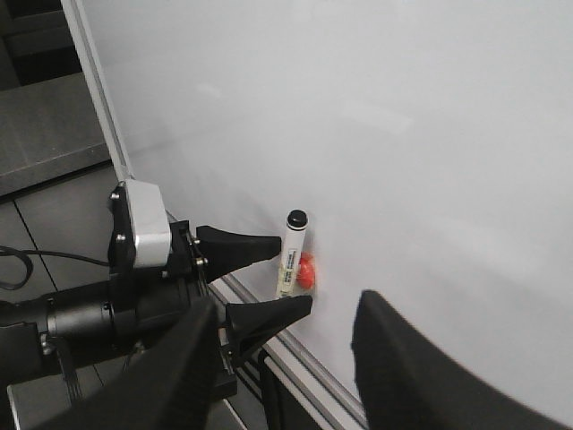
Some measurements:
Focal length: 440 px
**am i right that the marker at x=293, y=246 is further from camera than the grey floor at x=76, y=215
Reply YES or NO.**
NO

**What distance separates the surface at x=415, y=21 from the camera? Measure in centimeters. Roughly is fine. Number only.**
21

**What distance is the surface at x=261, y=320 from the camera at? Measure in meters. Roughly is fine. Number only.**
0.30

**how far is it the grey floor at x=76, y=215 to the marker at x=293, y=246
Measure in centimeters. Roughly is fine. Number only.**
75

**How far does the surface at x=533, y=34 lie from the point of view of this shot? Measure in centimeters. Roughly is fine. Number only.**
17

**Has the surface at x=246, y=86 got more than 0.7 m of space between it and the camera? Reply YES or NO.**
NO

